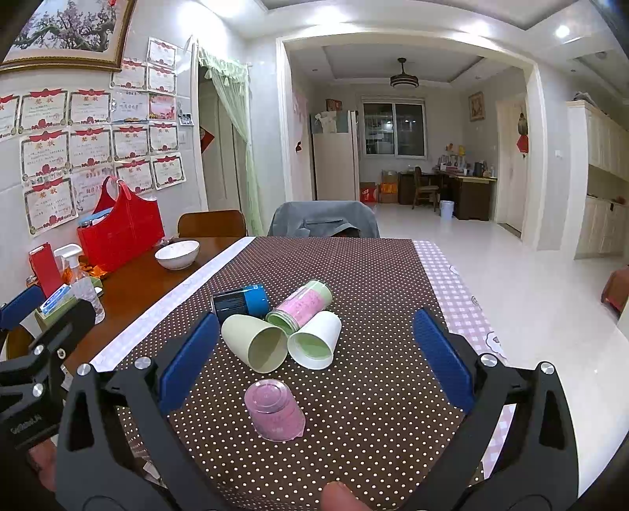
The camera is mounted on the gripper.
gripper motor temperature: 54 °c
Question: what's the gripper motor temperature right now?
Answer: the gripper motor is at 54 °c.

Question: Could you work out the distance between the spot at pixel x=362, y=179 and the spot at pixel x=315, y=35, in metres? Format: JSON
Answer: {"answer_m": 3.44}

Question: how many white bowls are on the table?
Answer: just one

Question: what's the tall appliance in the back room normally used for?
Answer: keeping food cold

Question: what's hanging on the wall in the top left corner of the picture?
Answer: it's a framed picture of a tree with blossoms.

